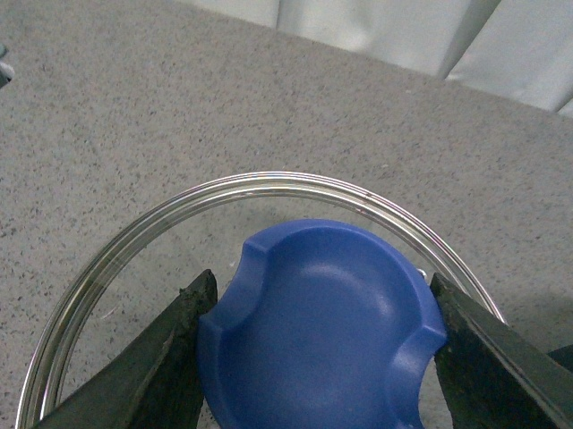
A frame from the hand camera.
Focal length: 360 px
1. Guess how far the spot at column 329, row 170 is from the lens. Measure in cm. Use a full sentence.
In this image, the depth of the spot at column 329, row 170 is roughly 28.3 cm.
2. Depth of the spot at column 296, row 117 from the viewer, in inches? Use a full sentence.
Measured from the camera, the spot at column 296, row 117 is 12.4 in away.
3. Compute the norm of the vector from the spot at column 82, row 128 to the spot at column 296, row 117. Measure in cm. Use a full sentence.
The vector from the spot at column 82, row 128 to the spot at column 296, row 117 has a length of 17.2 cm.
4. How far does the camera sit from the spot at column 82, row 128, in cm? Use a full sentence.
The spot at column 82, row 128 has a depth from the camera of 27.5 cm.
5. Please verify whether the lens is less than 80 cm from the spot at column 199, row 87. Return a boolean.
true
